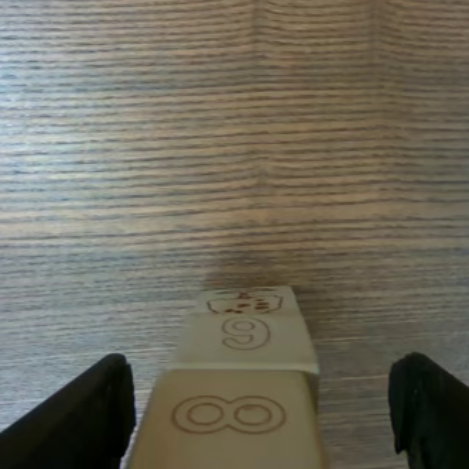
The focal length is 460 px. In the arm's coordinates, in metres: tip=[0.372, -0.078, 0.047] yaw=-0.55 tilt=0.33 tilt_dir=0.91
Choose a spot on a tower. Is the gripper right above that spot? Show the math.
Tower: at (242, 416)
Spot straight below the gripper: (264, 378)
Offset right in the picture ≈ -0.004 m
Offset up in the picture ≈ 0.000 m
Picture right, in the arm's axes = (cos(yaw), sin(yaw)) = (cos(-0.55), sin(-0.55)) = (0.853, -0.523)
Picture up, in the arm's axes = (-sin(yaw), cos(yaw)) = (0.523, 0.853)
Move = offset right × picture right + offset up × picture up = -0.004 × (0.853, -0.523) + 0.000 × (0.523, 0.853) = (-0.003, 0.002) m
Goal = tip + move = (0.372, -0.078) + (-0.003, 0.002) = (0.369, -0.076) m
Distance to move = √((-0.003)² + 0.002²) = 0.004 m
Lined up (within 0.02 m)? 0.004 < 0.02, so yes
